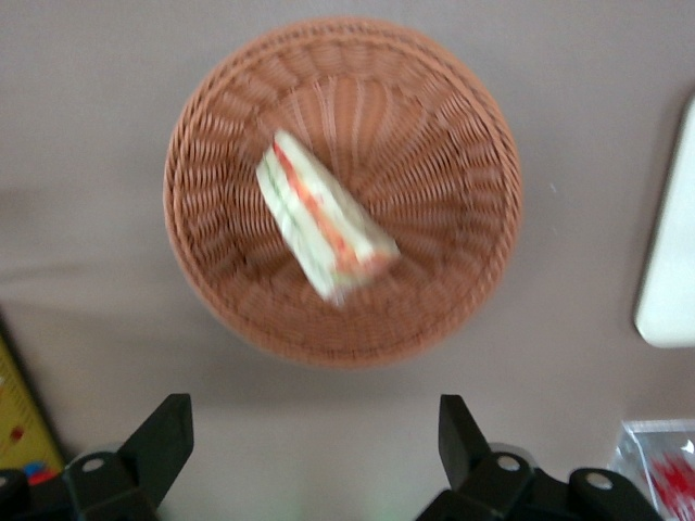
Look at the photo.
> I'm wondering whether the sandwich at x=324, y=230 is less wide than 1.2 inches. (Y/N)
N
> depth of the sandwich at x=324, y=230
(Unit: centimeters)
29.7 centimeters
